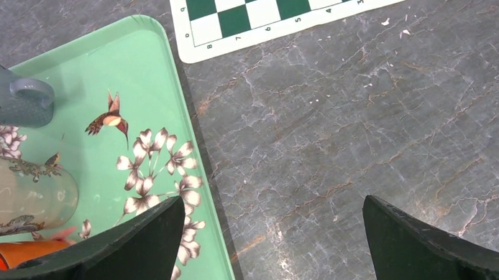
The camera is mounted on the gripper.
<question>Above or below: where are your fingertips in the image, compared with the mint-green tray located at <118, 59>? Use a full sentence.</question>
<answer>The fingertips appear below the mint-green tray located at <118, 59> in the image.</answer>
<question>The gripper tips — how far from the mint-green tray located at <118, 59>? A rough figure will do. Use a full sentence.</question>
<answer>Right now, the mint-green tray located at <118, 59> is 35 cm from the gripper tips.</answer>
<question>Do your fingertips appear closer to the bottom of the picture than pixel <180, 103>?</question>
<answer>Yes.</answer>
